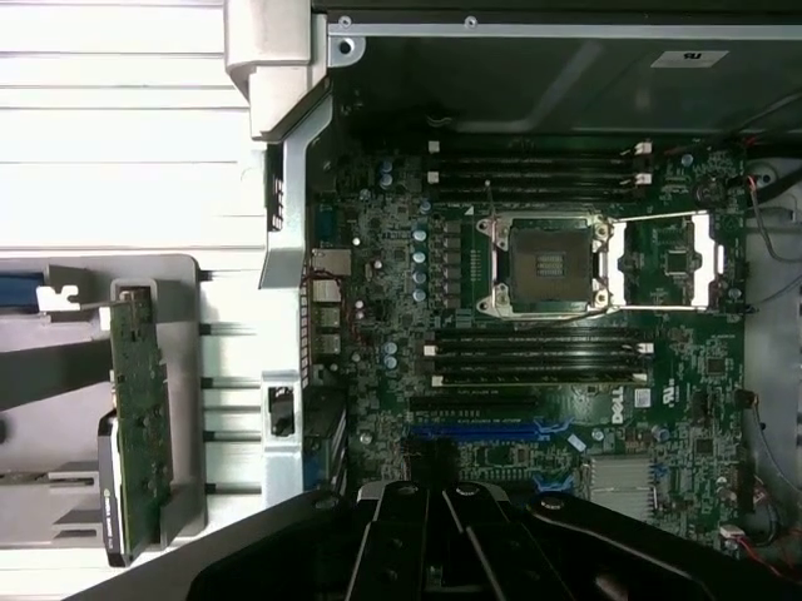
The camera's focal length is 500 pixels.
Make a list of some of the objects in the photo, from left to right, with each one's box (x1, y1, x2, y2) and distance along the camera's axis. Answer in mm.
green motherboard: [307, 136, 752, 546]; 346 mm
metal CPU socket: [509, 227, 593, 306]; 345 mm
silver heatsink: [590, 456, 654, 521]; 345 mm

